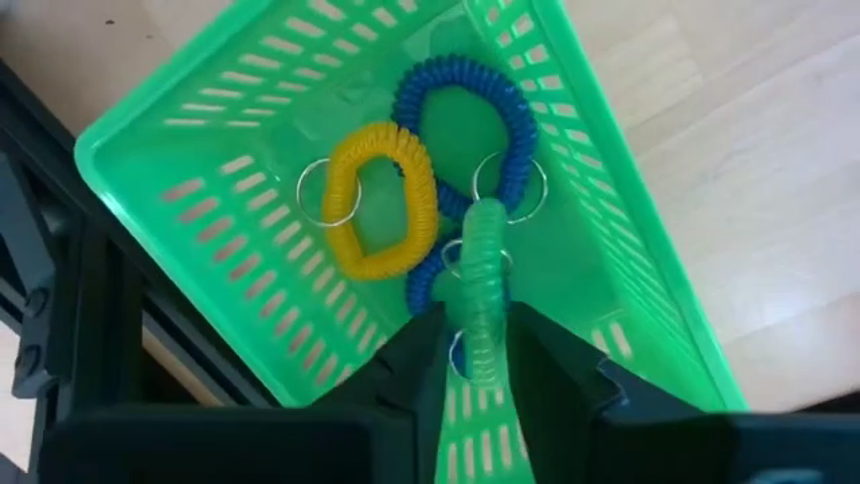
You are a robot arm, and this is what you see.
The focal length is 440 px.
The hand-frame displacement from the fingertips to the blue coil at (464, 100) is 0cm left, 5cm up and 5cm forward.
Relative to my fingers, the green tray at (190, 149) is on my left.
The sideways and vertical offset from the gripper's axis to the yellow coil at (383, 202) is 3cm left and 2cm up.
The TCP, moving up or down in the tool frame to center on the green tray at (190, 149), needs to go 4cm up.
